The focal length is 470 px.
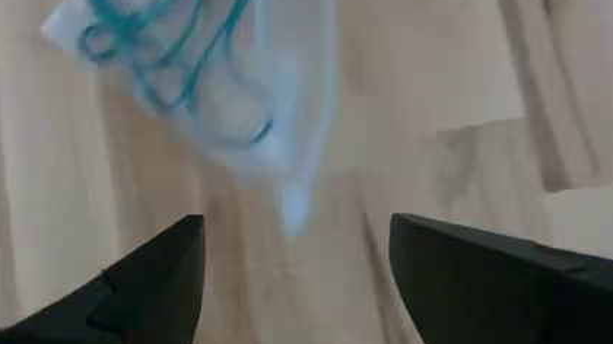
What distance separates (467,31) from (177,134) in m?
0.125

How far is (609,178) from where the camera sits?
0.626 ft

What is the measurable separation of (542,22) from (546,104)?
3.3 centimetres

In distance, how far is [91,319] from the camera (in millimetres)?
57

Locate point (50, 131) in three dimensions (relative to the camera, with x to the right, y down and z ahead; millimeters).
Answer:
(-113, -18, 195)

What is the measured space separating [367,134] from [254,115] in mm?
46

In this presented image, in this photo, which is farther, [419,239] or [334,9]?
[334,9]

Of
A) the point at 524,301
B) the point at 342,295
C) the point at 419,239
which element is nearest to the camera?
the point at 524,301

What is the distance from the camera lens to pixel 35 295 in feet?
0.626

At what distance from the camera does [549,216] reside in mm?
190

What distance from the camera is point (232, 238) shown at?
0.628 feet

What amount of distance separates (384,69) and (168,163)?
9.7 centimetres

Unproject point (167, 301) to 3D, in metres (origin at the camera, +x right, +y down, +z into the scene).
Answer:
(-0.021, 0.020, 0.070)

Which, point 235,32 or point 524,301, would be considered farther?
point 235,32

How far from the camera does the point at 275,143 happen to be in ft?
0.634

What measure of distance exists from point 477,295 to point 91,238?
6.47 inches

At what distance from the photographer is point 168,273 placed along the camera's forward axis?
71mm

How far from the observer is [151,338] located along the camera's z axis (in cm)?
6.4

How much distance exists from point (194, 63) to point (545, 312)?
16.5 centimetres

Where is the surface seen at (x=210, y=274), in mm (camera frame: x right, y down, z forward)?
(-39, 42, 190)

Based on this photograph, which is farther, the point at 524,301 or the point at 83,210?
the point at 83,210

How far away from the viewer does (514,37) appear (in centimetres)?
19.4

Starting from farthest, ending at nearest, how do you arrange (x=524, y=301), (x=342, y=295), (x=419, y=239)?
(x=342, y=295), (x=419, y=239), (x=524, y=301)
